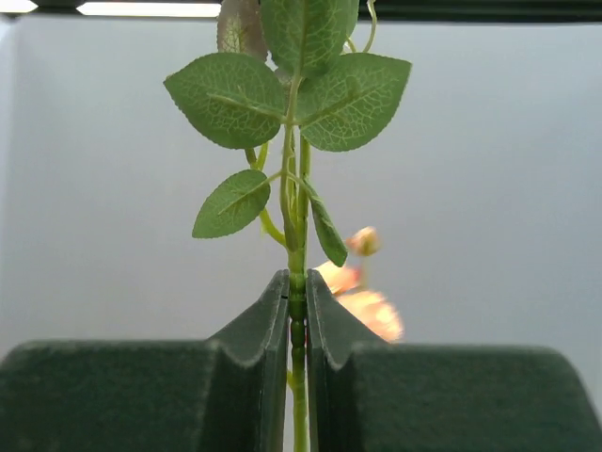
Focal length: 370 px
Input: The spot at pixel (549, 28) vs the spot at pixel (86, 269): is the first one nearer the camera?
Options: No | Yes
Output: Yes
Input: Range to the spot at pixel (571, 56)?
Options: 0.267 m | 0.555 m | 1.155 m
Output: 0.555 m
Input: What's the distance from my viewpoint to the spot at pixel (585, 289)?
Options: 1.258 m | 0.864 m | 0.594 m | 0.408 m
Output: 0.594 m
Input: Guess how far the spot at pixel (144, 115) is from the lens.
Options: 0.674 m | 0.339 m
Output: 0.674 m
Input: I'd like the distance from the camera to the spot at pixel (535, 245).
Options: 0.859 m | 1.225 m | 0.422 m | 0.602 m
Output: 0.602 m
Input: What's the spatial distance between the spot at pixel (77, 208) and the spot at pixel (549, 28)?
Options: 1.821 m | 0.418 m | 0.201 m | 0.873 m
Output: 0.873 m
Input: Can you tell how far the spot at pixel (77, 208) is from the camera?
Options: 1.287 m | 0.716 m | 2.311 m
Output: 0.716 m
